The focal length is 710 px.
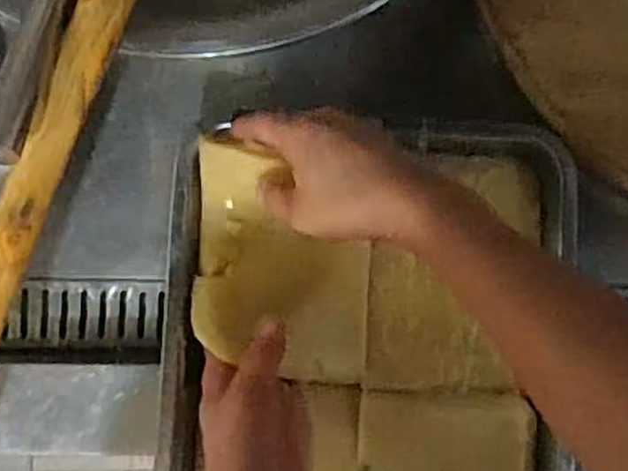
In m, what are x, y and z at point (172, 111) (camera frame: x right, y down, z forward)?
(-0.114, -0.104, 0.591)

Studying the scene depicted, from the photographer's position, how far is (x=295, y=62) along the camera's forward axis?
0.59 metres

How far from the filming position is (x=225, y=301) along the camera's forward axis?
489mm

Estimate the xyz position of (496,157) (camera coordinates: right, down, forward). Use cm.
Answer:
(13.7, -5.9, 51.1)

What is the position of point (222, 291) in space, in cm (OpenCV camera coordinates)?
(-5.9, 3.6, 49.1)

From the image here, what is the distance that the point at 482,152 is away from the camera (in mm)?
514

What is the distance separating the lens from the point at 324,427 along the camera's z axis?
0.52m

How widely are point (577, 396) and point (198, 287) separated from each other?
0.26 meters

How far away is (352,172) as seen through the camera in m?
0.41

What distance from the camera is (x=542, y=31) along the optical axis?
1.679 feet

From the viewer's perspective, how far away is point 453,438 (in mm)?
516

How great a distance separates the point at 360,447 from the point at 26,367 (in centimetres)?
24.9

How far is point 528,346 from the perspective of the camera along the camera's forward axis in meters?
0.36

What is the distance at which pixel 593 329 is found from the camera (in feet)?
1.11
